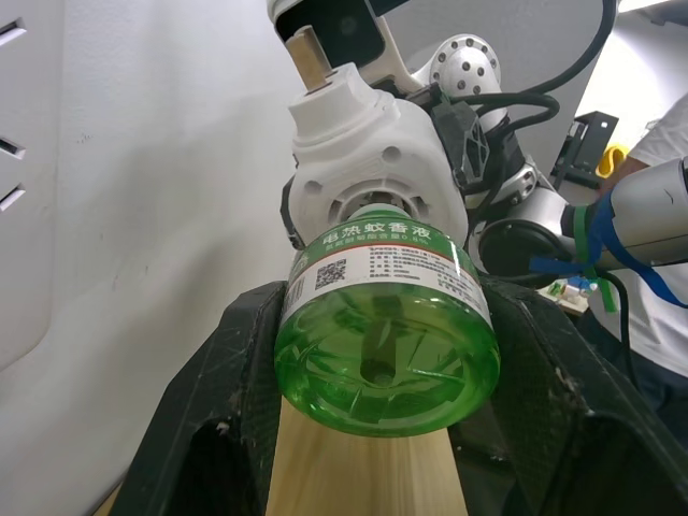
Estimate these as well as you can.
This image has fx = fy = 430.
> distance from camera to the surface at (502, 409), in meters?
0.079 meters
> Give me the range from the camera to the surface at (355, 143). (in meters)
0.122 meters
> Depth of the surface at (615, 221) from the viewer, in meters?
0.272 meters
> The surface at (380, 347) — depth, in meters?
0.076 meters
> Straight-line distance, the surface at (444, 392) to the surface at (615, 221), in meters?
0.250 meters
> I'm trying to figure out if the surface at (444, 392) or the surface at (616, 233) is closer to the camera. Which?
the surface at (444, 392)
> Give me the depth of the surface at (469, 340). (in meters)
0.073 meters
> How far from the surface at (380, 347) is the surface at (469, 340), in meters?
0.016 meters
